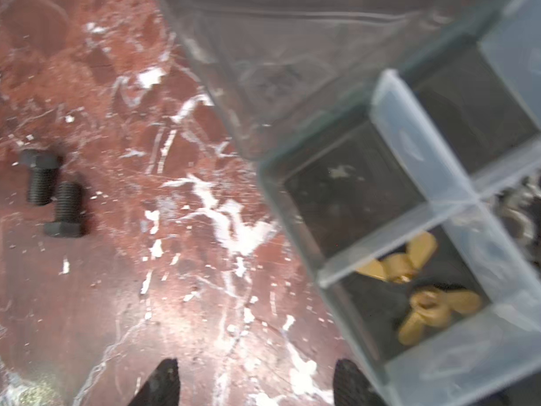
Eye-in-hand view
closest between the organizer box at (432, 155) and the spot at (240, 287):
The organizer box at (432, 155)
the spot at (413, 342) depth estimate:
18.5 cm
